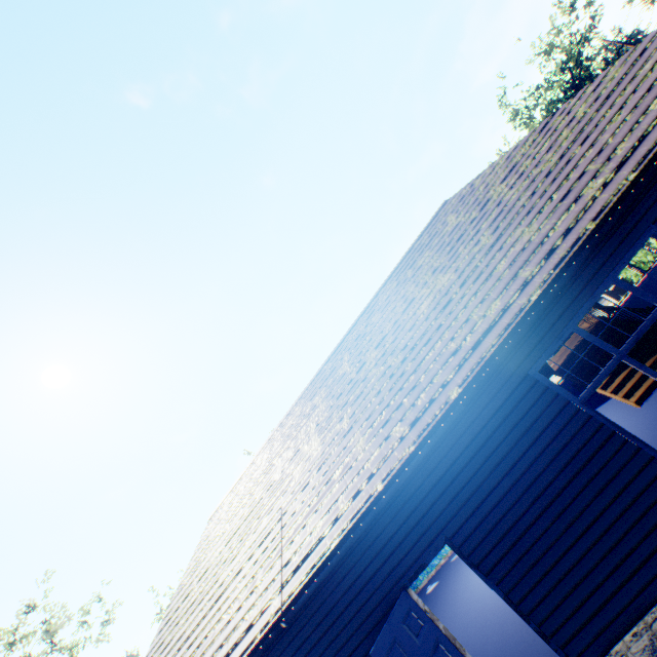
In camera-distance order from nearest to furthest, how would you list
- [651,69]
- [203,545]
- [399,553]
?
[399,553] < [651,69] < [203,545]

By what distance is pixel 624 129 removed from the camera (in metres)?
5.81

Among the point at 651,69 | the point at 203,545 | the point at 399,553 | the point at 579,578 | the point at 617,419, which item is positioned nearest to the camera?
the point at 579,578

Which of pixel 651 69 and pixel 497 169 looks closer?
pixel 651 69

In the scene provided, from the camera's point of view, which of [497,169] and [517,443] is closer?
[517,443]

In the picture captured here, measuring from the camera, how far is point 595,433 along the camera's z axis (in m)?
4.88

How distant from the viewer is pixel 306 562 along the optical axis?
6273 mm

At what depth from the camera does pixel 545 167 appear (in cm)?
728

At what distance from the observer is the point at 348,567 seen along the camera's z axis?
5953 millimetres

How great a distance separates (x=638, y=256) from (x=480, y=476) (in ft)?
67.2

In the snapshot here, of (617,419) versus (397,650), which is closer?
(397,650)

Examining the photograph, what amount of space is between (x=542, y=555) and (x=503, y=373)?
2717 mm

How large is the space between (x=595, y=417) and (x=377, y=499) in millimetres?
3655

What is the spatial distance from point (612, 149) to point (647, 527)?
6.05 meters

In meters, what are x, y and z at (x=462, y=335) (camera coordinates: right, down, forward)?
(2.57, 0.13, 6.30)

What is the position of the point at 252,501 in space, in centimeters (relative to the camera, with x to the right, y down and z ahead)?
(-242, 548, 1041)

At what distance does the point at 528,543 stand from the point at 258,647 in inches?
207

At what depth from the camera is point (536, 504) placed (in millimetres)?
5020

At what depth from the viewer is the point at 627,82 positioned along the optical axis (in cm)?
655

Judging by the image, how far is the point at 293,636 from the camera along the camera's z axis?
6141 mm

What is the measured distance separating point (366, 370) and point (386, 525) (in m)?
3.91

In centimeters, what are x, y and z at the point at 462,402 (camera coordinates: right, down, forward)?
(215, 119, 526)

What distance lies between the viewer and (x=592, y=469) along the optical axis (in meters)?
4.82
